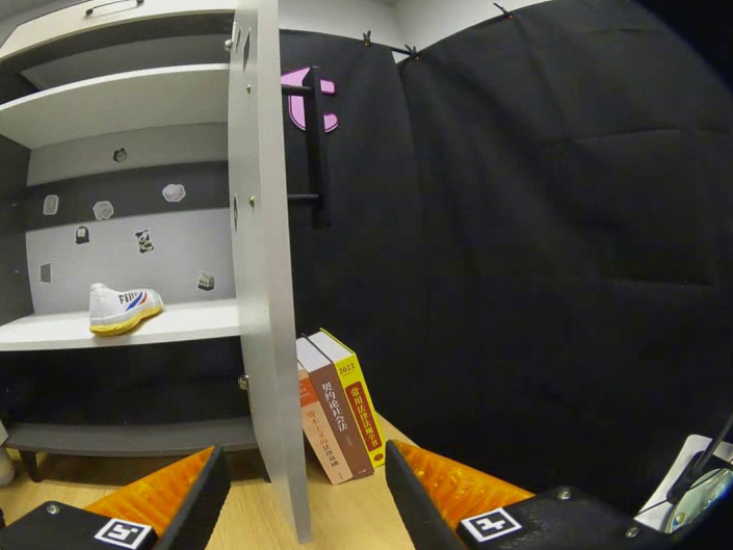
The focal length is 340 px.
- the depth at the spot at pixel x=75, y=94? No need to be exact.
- 30 centimetres
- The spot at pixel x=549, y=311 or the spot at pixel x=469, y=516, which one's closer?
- The spot at pixel x=469, y=516
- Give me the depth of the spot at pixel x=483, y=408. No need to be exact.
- 95 centimetres
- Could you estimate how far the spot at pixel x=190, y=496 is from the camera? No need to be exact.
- 8 centimetres
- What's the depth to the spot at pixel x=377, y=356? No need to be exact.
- 108 centimetres
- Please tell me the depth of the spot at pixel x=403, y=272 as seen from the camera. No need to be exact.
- 110 centimetres
